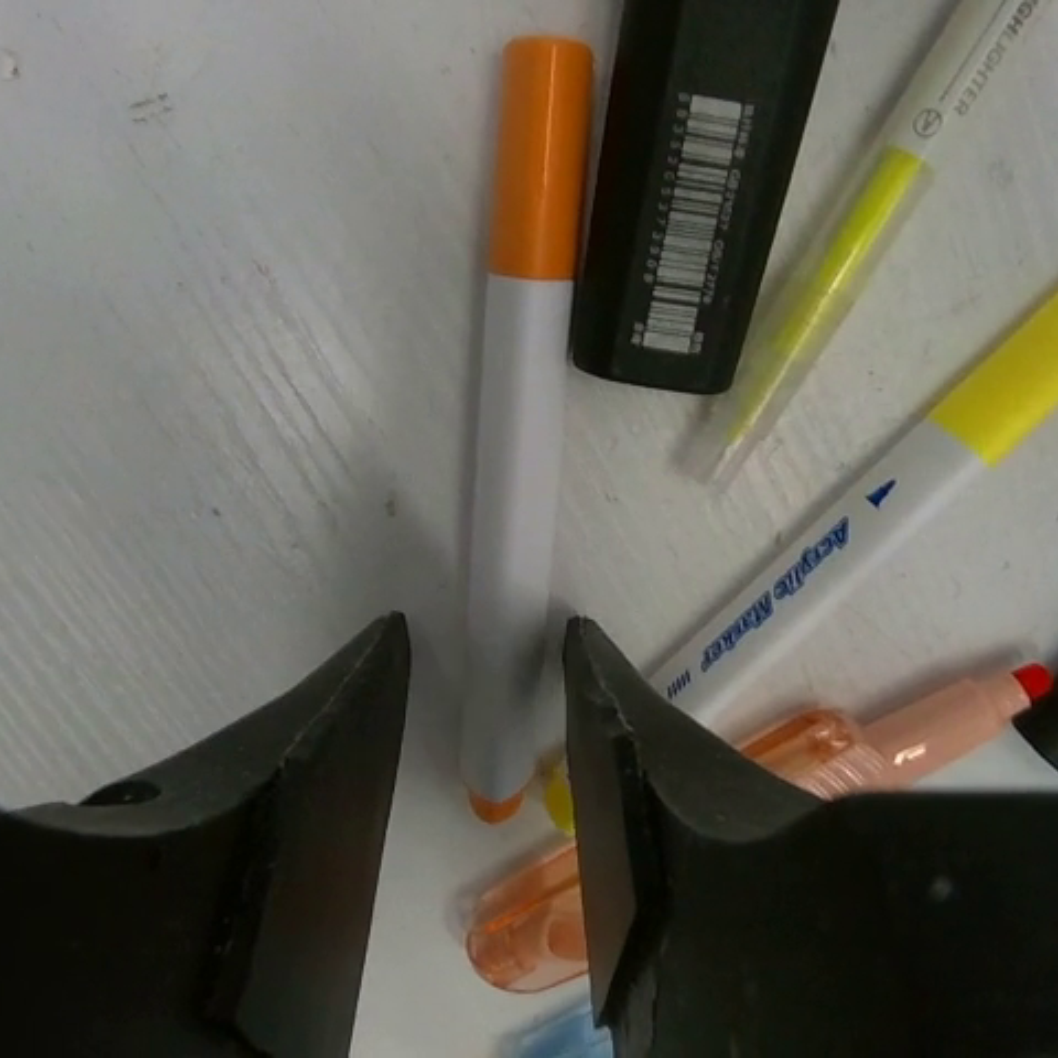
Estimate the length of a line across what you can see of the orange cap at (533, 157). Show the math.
Real size ≈ 1.2 cm
Endpoints: (498, 155), (586, 161)
Size in the image = √((586 − 498)² + (161 − 155)²) = 88 px
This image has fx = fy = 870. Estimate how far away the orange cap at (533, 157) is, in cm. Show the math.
Depth = focal length × real size / size in the image = 870 × 1.2 / 88 = 11.9 cm
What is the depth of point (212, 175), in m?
0.123
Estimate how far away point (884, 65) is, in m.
0.118
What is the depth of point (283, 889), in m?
0.072
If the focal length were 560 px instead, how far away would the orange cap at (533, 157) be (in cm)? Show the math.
Depth = focal length × real size / size in the image = 560 × 1.2 / 88 = 7.6 cm
